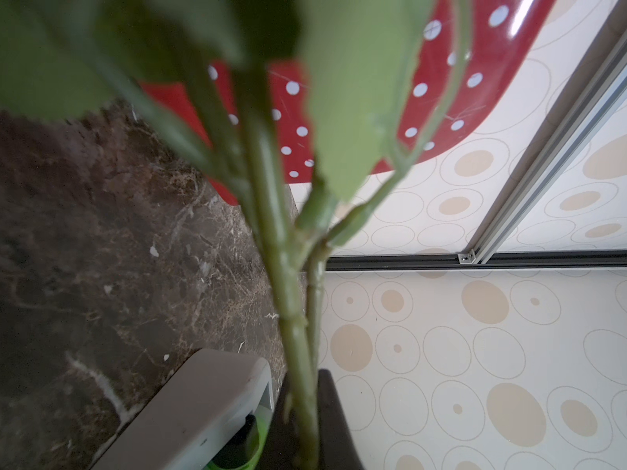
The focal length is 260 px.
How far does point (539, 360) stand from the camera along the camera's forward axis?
0.60 metres

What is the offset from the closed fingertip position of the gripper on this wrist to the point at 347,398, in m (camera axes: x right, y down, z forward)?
(0.082, 0.305, 0.518)

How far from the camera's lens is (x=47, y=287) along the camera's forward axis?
91mm

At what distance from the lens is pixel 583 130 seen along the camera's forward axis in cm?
36.3

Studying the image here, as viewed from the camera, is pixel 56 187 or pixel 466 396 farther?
pixel 466 396

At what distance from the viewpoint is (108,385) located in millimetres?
112

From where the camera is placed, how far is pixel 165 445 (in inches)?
4.44

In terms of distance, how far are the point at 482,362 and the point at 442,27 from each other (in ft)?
2.31

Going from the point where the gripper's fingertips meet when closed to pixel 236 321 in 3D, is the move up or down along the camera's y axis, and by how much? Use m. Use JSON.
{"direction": "down", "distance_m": 0.023}

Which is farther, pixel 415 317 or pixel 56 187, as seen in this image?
pixel 415 317

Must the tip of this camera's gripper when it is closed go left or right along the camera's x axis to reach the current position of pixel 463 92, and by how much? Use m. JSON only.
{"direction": "right", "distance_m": 0.074}

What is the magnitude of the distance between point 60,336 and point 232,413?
0.08m

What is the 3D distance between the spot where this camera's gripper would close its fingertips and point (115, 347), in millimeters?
90

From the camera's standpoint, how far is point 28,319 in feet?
0.28

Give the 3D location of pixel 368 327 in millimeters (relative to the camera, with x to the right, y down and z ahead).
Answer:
(140, 224, 685)

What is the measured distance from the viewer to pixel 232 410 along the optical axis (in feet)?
0.44

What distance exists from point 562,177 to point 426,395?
48.6 centimetres

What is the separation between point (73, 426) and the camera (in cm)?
9.7

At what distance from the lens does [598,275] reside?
2.208 ft

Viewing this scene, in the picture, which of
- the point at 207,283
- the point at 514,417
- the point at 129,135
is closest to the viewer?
the point at 129,135

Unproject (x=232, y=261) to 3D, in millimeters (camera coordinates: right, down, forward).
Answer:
(-73, 22, 234)

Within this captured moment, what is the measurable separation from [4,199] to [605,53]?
531mm

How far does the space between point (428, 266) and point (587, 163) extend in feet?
1.18

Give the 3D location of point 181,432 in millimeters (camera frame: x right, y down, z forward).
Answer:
(-61, 85, 119)

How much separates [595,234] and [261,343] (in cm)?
77.7

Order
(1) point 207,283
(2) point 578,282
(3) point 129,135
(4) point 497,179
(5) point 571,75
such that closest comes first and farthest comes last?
1. (3) point 129,135
2. (1) point 207,283
3. (5) point 571,75
4. (4) point 497,179
5. (2) point 578,282

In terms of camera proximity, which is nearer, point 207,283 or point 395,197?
point 207,283
